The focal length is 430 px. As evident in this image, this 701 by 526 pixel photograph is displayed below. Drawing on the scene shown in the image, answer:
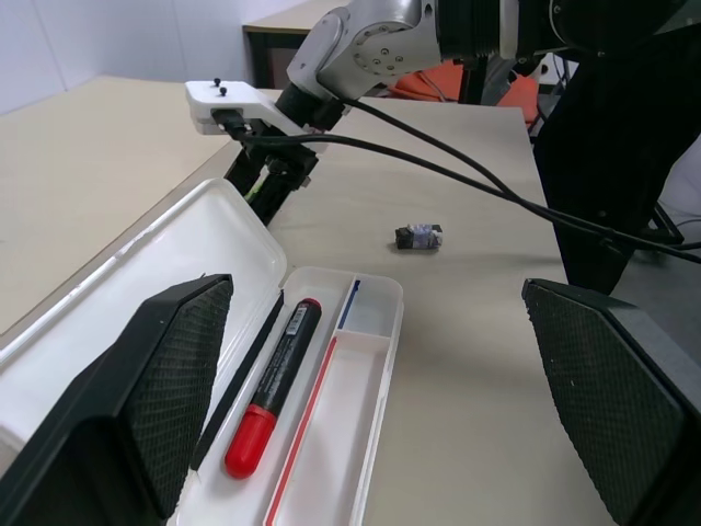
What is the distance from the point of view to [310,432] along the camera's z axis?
0.791 ft

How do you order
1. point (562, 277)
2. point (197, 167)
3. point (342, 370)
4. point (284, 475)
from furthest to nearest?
point (197, 167), point (562, 277), point (342, 370), point (284, 475)

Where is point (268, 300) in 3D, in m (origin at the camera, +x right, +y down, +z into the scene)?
(-0.057, 0.027, 0.313)

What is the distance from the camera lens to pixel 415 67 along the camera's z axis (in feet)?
0.98

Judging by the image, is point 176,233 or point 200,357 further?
point 176,233

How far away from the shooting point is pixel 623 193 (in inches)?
34.31

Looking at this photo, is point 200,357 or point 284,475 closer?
point 200,357

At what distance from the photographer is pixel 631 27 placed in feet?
0.75

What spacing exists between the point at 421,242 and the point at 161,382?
328mm

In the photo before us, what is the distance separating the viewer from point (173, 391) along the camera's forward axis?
0.07 metres

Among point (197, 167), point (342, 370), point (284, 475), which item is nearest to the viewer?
point (284, 475)

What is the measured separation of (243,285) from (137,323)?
0.23 metres

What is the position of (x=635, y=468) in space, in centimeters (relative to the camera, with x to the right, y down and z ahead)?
(4.3, 3.1, 6.3)

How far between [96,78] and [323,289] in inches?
30.57

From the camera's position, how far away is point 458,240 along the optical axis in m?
0.39

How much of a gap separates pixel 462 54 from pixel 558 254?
19.6 cm

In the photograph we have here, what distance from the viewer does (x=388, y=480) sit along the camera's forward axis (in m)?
0.22

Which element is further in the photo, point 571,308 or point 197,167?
point 197,167

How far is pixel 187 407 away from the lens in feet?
0.24

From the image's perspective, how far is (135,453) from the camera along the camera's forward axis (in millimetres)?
59

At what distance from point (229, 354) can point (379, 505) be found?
12.6 centimetres

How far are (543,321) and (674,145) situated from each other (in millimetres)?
936

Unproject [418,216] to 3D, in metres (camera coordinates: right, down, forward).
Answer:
(0.069, -0.046, 0.423)
